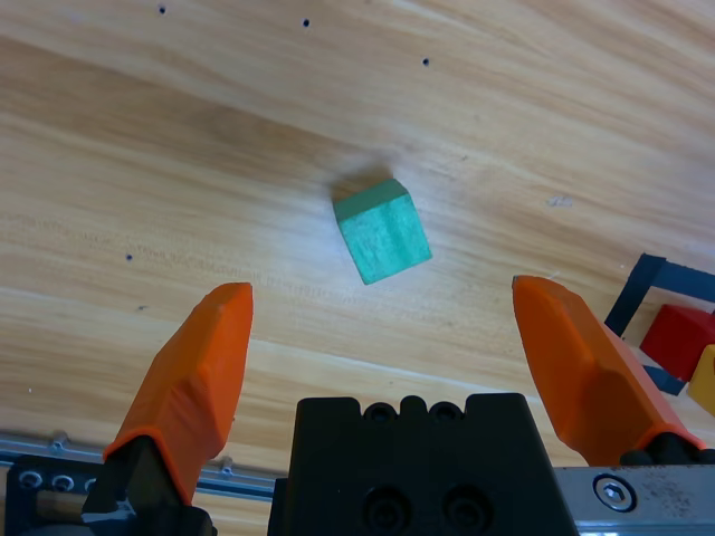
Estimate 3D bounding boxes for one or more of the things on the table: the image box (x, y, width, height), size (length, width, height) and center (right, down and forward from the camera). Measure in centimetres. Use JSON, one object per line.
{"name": "green cube", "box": [334, 179, 97, 106], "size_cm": [4.2, 4.0, 4.1], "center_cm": [1.2, -2.4, 25.2]}

